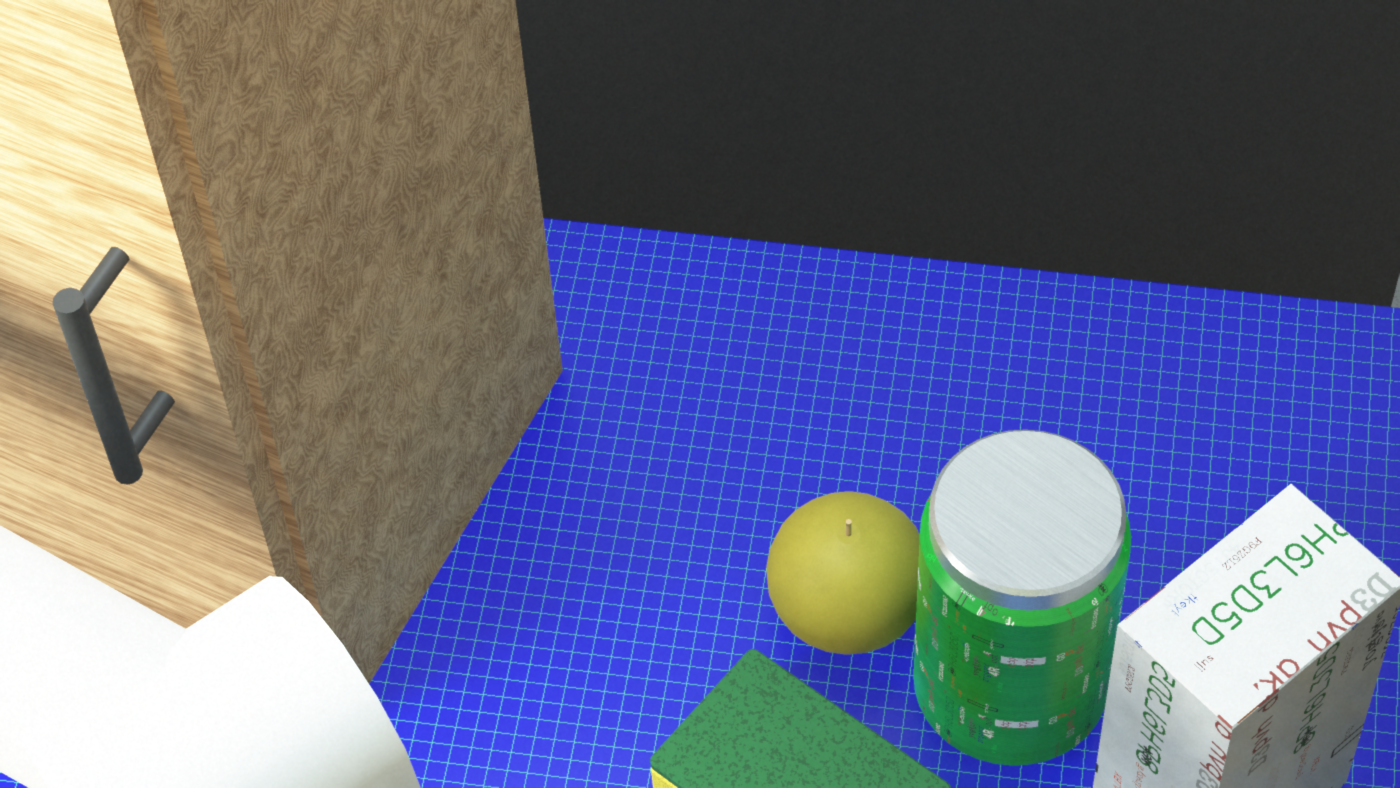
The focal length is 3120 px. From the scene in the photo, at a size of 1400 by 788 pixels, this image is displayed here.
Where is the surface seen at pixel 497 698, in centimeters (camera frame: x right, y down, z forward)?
(-9.0, 13.5, 138.4)

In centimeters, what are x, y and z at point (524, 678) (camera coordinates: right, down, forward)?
(-7.8, 12.7, 138.9)

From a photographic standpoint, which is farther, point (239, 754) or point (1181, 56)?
point (1181, 56)

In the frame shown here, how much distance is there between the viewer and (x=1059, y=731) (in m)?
1.332

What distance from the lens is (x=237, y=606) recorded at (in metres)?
1.055

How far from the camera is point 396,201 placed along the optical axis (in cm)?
122.2

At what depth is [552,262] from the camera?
1517 mm

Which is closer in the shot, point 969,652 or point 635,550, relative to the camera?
point 969,652

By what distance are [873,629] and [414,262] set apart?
0.857 ft

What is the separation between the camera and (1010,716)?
1.313 metres

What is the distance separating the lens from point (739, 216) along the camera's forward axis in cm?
206.7

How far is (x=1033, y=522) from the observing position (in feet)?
4.110

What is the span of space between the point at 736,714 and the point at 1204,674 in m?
0.241

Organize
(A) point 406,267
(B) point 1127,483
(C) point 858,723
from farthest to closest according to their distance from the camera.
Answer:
(B) point 1127,483, (C) point 858,723, (A) point 406,267

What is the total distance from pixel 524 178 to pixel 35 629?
379 millimetres

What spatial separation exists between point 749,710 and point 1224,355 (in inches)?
11.89

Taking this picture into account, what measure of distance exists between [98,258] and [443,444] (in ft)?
0.941

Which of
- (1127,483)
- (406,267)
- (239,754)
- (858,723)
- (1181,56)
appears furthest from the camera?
(1181,56)

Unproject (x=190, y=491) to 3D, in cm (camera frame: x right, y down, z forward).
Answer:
(-20.2, 3.9, 123.2)

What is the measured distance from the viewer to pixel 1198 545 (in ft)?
4.643

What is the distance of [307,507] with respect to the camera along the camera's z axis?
1.251m

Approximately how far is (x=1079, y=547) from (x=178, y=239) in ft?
1.284
